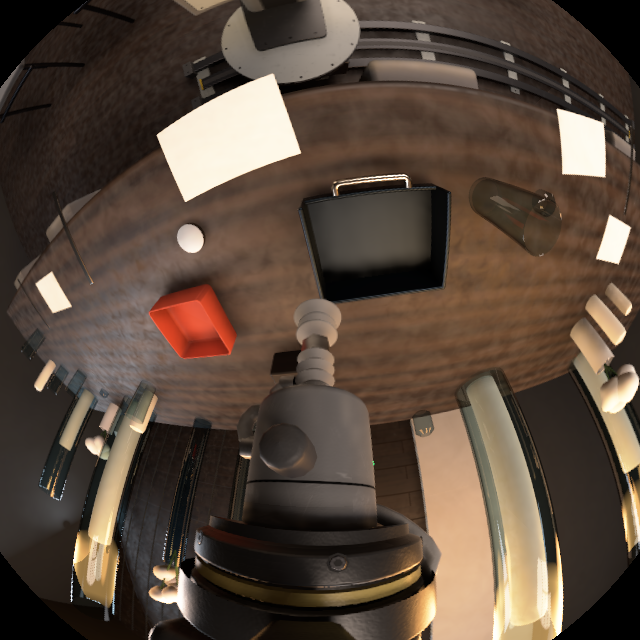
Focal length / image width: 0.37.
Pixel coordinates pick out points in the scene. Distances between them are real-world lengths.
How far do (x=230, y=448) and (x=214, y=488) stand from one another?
1.444 ft

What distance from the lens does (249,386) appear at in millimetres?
576

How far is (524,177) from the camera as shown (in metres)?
0.226

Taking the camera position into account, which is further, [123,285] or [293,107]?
[123,285]

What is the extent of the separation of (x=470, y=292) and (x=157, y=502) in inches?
113.90

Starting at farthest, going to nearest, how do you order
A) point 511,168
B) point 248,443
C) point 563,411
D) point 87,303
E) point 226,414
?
point 563,411
point 226,414
point 87,303
point 511,168
point 248,443

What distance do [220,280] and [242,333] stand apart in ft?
0.403

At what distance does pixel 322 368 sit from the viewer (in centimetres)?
9.4

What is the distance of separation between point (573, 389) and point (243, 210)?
3160 mm

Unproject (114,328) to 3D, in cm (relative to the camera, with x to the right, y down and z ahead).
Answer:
(-53.3, 2.2, 45.6)

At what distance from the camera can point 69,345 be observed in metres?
0.528

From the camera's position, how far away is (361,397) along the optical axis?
0.598 meters

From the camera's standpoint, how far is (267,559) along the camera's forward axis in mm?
26

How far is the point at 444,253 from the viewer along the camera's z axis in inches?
10.73

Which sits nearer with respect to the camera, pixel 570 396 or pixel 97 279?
pixel 97 279

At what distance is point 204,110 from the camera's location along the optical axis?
19.5cm

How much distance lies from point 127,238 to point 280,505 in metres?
0.465

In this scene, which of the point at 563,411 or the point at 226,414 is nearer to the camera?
the point at 226,414

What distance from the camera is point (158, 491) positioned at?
158.0 cm

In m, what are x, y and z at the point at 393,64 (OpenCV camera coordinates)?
(0.103, -0.357, 0.182)

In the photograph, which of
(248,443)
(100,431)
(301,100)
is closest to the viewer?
(248,443)

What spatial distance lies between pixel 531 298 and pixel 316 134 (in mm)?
520

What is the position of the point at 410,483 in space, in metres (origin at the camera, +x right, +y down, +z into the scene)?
(0.726, 1.312, 1.502)
